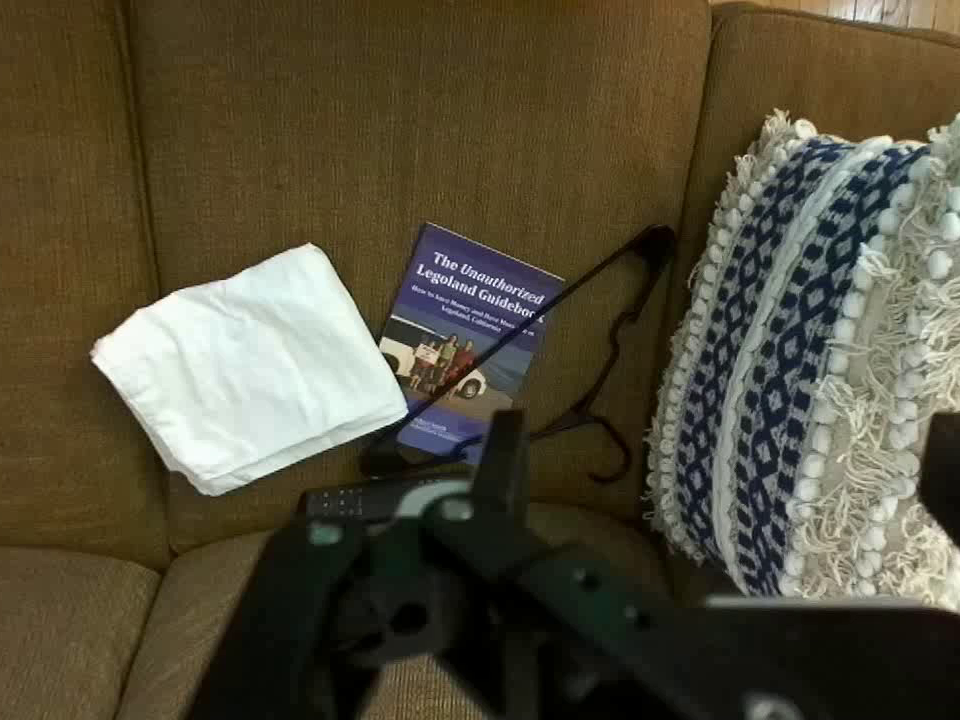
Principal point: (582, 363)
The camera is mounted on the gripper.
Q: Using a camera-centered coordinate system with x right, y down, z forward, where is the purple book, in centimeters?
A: -11.3, -7.5, 76.5
